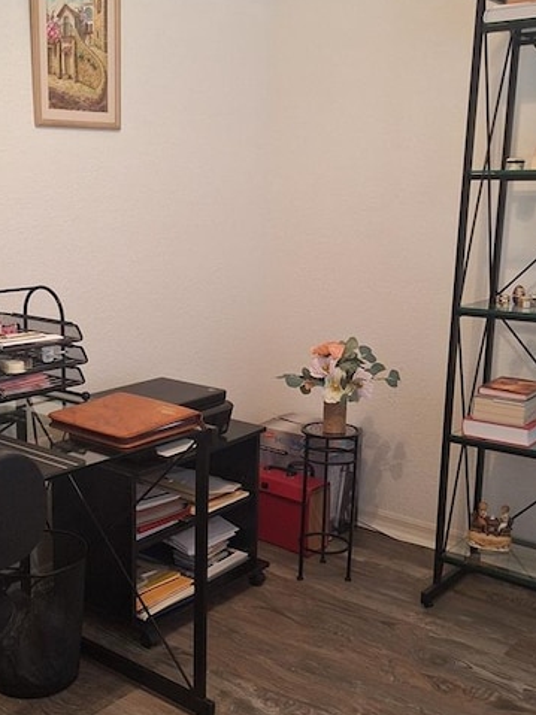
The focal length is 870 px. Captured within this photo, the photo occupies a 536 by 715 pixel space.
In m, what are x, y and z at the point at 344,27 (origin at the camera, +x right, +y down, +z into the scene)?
(0.28, -1.24, 3.38)

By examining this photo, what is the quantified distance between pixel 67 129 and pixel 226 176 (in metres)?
0.83

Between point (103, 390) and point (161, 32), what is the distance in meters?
1.25

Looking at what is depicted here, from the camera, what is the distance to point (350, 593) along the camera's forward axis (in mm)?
2982

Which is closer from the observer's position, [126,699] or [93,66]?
[126,699]

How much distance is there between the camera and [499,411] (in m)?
2.79

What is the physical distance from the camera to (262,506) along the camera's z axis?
3.34m

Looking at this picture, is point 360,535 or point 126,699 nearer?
point 126,699

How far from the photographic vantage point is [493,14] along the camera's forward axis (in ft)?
8.70

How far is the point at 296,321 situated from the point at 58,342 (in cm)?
154

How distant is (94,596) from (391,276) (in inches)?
64.1

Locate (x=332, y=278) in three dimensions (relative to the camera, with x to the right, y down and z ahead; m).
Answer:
(0.25, -0.31, 3.54)

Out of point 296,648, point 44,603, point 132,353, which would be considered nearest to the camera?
point 44,603

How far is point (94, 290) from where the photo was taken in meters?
2.89

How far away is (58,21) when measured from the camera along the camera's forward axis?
2651mm

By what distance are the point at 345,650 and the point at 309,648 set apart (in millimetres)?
107

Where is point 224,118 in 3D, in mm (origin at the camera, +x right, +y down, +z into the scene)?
(-170, -911, 3379)

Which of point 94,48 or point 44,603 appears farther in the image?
point 94,48

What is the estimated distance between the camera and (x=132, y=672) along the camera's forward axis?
2384mm

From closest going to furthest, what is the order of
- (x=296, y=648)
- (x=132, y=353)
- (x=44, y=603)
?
(x=44, y=603) → (x=296, y=648) → (x=132, y=353)

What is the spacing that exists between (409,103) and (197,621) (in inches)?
79.8

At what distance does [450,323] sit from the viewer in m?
3.14

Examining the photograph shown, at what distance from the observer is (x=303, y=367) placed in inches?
135
